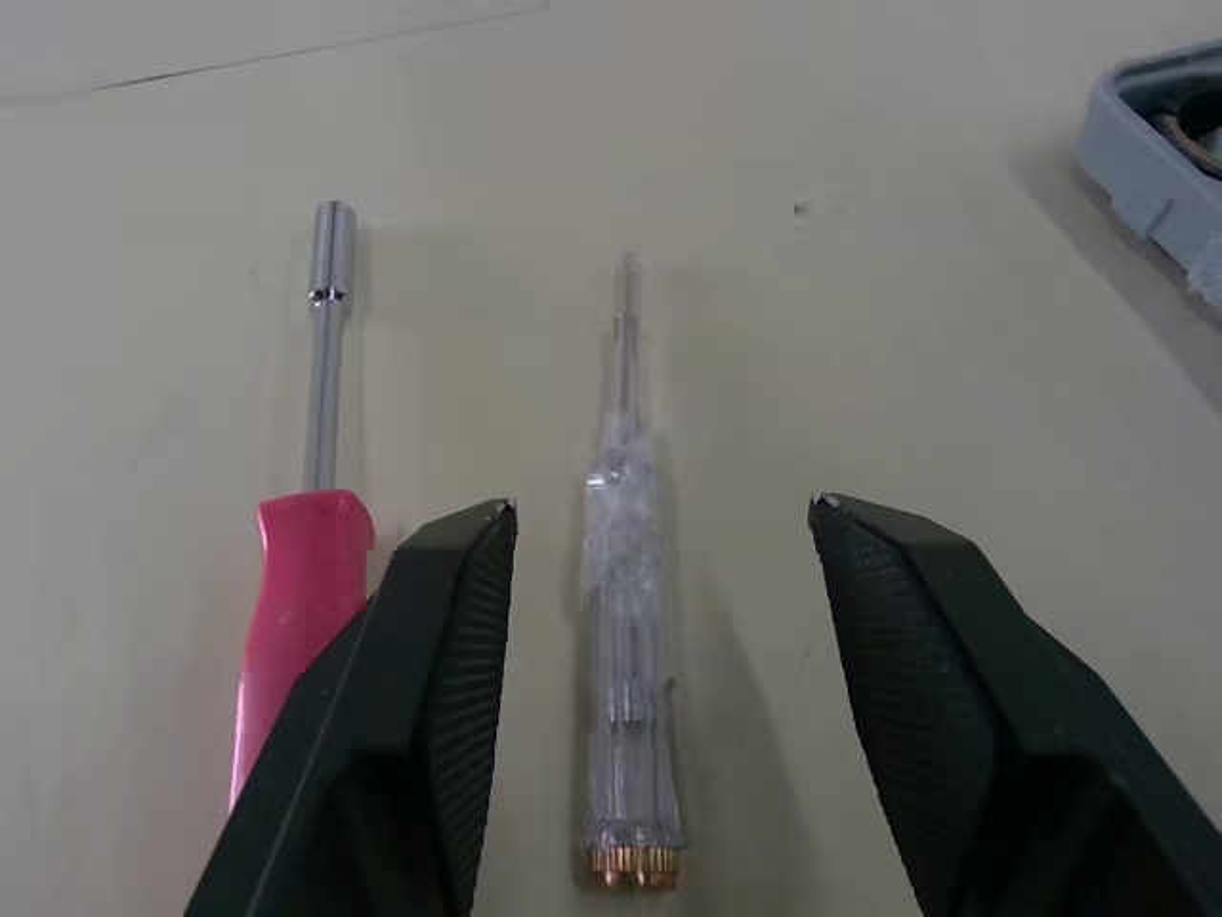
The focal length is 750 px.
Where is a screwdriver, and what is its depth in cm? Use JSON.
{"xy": [316, 530], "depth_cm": 12.2}
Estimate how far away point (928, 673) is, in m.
0.068
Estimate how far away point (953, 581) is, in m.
0.070
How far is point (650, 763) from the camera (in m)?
0.112
